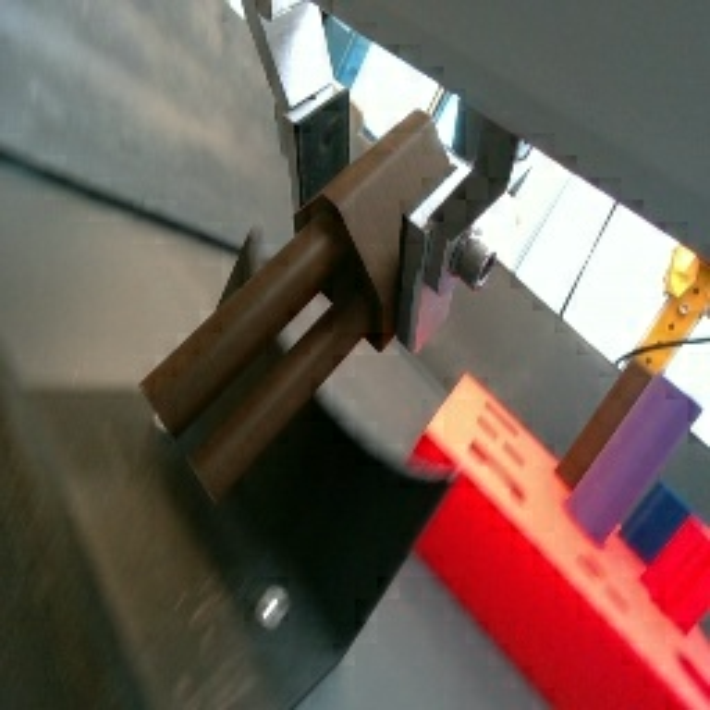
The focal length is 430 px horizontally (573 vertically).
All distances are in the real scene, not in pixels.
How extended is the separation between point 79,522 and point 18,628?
0.03 m

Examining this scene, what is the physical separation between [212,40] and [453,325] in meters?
0.38

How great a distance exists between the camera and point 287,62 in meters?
0.12

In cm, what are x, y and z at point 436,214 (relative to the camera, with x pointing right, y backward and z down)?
(2.3, -10.8, -2.6)

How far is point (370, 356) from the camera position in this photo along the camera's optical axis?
1.558 feet

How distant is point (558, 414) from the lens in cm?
52.1

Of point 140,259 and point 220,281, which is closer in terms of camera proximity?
point 140,259

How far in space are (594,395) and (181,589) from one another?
0.51 metres

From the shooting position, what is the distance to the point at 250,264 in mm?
194

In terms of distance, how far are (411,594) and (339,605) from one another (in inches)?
3.04

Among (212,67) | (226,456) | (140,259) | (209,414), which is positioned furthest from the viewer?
(212,67)

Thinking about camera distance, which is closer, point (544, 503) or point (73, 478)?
point (73, 478)

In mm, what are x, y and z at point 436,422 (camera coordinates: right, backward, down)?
(55, -268, 32)

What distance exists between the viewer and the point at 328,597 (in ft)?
0.54

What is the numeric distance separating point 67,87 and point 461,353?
0.46m

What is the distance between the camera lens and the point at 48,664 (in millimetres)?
105

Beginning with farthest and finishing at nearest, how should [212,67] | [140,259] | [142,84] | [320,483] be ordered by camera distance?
[212,67]
[142,84]
[140,259]
[320,483]

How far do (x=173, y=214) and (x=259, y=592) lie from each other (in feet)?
0.91

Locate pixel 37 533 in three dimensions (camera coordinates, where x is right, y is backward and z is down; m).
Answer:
(-0.090, -0.124, 0.039)

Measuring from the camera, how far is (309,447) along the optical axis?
17.2 centimetres

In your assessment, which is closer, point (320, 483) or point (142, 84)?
point (320, 483)

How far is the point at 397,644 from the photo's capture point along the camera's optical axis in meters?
0.19

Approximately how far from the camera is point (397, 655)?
18.9cm
